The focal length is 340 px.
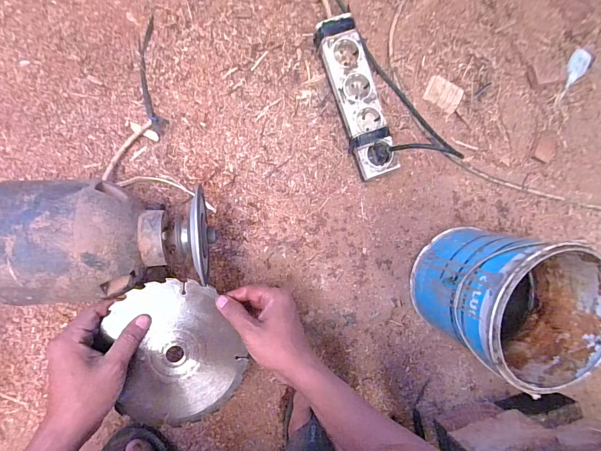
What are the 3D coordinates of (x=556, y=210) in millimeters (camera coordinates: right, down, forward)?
(488, -26, 660)

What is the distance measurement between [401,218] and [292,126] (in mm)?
244

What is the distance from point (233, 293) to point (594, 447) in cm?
55.7

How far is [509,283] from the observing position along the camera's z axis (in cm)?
38.7

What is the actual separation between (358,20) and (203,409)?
662 mm

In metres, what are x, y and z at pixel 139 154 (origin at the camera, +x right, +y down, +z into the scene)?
(-0.246, -0.106, 0.536)

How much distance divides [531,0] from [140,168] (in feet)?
2.625

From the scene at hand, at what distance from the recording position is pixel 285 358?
355mm

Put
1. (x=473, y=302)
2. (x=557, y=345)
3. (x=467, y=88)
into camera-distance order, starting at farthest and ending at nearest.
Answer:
(x=467, y=88) → (x=557, y=345) → (x=473, y=302)

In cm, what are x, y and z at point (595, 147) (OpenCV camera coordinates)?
(58.2, -14.9, 69.2)

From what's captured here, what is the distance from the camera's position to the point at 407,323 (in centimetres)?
58.9

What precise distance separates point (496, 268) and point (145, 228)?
1.372 ft

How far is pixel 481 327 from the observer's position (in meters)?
0.408

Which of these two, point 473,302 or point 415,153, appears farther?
point 415,153

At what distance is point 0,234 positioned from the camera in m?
0.324

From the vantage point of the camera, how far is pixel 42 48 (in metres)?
0.542

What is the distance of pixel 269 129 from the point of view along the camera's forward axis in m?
0.579

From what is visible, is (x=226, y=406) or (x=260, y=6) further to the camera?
(x=260, y=6)

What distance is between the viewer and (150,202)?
0.539 meters

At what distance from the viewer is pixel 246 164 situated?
1.848ft

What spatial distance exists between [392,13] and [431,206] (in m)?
0.347

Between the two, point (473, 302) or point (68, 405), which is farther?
point (473, 302)

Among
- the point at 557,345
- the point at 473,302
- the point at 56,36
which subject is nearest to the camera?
the point at 473,302
